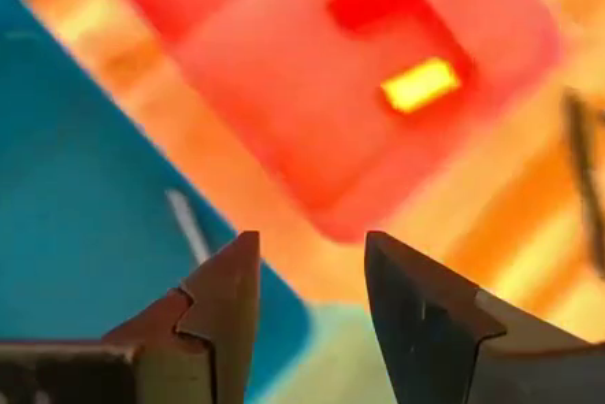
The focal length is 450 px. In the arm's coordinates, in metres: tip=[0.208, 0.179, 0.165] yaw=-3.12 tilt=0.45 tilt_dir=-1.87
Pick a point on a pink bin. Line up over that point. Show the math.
Pink bin: at (290, 78)
Going straight down, the gripper lands at: (254, 227)
Error right in the picture ≈ 0.024 m
Error up in the picture ≈ 0.098 m
Picture right, in the arm's axes = (cos(yaw), sin(yaw)) = (cos(-3.12), sin(-3.12)) = (-1.000, -0.022)
Picture up, in the arm's axes = (-sin(yaw), cos(yaw)) = (0.022, -1.000)
Move = error right · picture right + error up · picture up = 0.024 · (-1.000, -0.022) + 0.098 · (0.022, -1.000) = (-0.022, -0.099) m
New position = tip + move = (0.208, 0.179) + (-0.022, -0.099) = (0.186, 0.080) m
Distance to move = √((-0.022)² + (-0.099)²) = 0.101 m
Lined up before moving (within 0.02 m)? 0.101 ≥ 0.02, so no
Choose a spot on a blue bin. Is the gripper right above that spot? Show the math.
Blue bin: at (4, 159)
Going straight down, the gripper lands at: (254, 227)
Error right in the picture ≈ -0.151 m
Error up in the picture ≈ 0.041 m
Picture right, in the arm's axes = (cos(yaw), sin(yaw)) = (cos(-3.12), sin(-3.12)) = (-1.000, -0.022)
Picture up, in the arm's axes = (-sin(yaw), cos(yaw)) = (0.022, -1.000)
Move = error right · picture right + error up · picture up = -0.151 · (-1.000, -0.022) + 0.041 · (0.022, -1.000) = (0.152, -0.038) m
New position = tip + move = (0.208, 0.179) + (0.152, -0.038) = (0.360, 0.141) m
Distance to move = √(0.152² + (-0.038)²) = 0.157 m
Lined up (within 0.02 m)? 0.157 ≥ 0.02, so no
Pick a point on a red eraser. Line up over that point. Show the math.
Red eraser: at (372, 0)
Going straight down, the gripper lands at: (254, 227)
Error right in the picture ≈ 0.082 m
Error up in the picture ≈ 0.155 m
Picture right, in the arm's axes = (cos(yaw), sin(yaw)) = (cos(-3.12), sin(-3.12)) = (-1.000, -0.022)
Picture up, in the arm's axes = (-sin(yaw), cos(yaw)) = (0.022, -1.000)
Move = error right · picture right + error up · picture up = 0.082 · (-1.000, -0.022) + 0.155 · (0.022, -1.000) = (-0.079, -0.157) m
New position = tip + move = (0.208, 0.179) + (-0.079, -0.157) = (0.129, 0.022) m
Distance to move = √((-0.079)² + (-0.157)²) = 0.176 m
Lined up before moving (within 0.02 m)? 0.176 ≥ 0.02, so no
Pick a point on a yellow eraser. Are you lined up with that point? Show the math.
Yellow eraser: at (420, 84)
Going straight down, the gripper lands at: (254, 227)
Error right in the picture ≈ 0.113 m
Error up in the picture ≈ 0.096 m
Picture right, in the arm's axes = (cos(yaw), sin(yaw)) = (cos(-3.12), sin(-3.12)) = (-1.000, -0.022)
Picture up, in the arm's axes = (-sin(yaw), cos(yaw)) = (0.022, -1.000)
Move = error right · picture right + error up · picture up = 0.113 · (-1.000, -0.022) + 0.096 · (0.022, -1.000) = (-0.111, -0.098) m
New position = tip + move = (0.208, 0.179) + (-0.111, -0.098) = (0.097, 0.081) m
Distance to move = √((-0.111)² + (-0.098)²) = 0.148 m
Lined up (within 0.02 m)? 0.148 ≥ 0.02, so no
